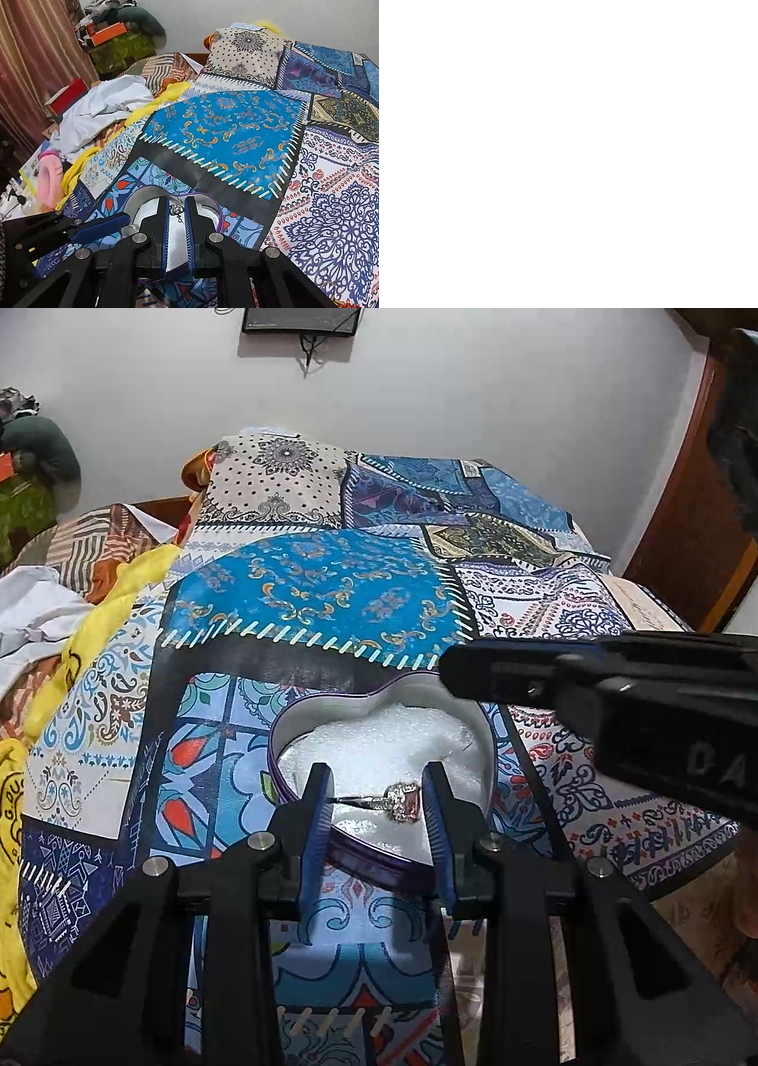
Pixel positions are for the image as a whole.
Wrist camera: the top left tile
What distance separates the small silver pendant near (176, 210) from pixel (246, 102)?
A. 22.9 centimeters B. 50.0 centimeters
A
Compare the depth of the small silver pendant near (176, 210) and pixel (279, 125); which is closer to the camera?
A. pixel (279, 125) B. the small silver pendant near (176, 210)
B
Is pixel (56, 27) less than 59 centimeters out from the lens?
A. Yes B. No
B
Is it the case that pixel (26, 99) is closer to the camera than pixel (192, 127)?
A. Yes B. No
B
how far away is pixel (246, 102) from the camera in this shot
A. 44.6 centimeters B. 21.2 centimeters C. 30.8 centimeters
C
Depth to pixel (75, 20), please.
A. 269.0 centimeters B. 124.5 centimeters
B
What's the depth to pixel (212, 46)?
A. 160.1 centimeters B. 28.8 centimeters C. 90.4 centimeters D. 51.1 centimeters
D
how far pixel (26, 99) from pixel (75, 20)
A. 152.6 centimeters B. 64.9 centimeters C. 99.5 centimeters
C
